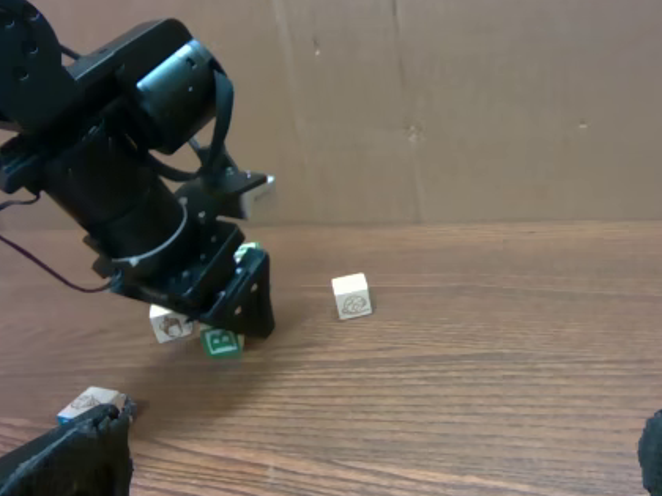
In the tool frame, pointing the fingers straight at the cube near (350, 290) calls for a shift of 1.7 in left and 6.2 in down.
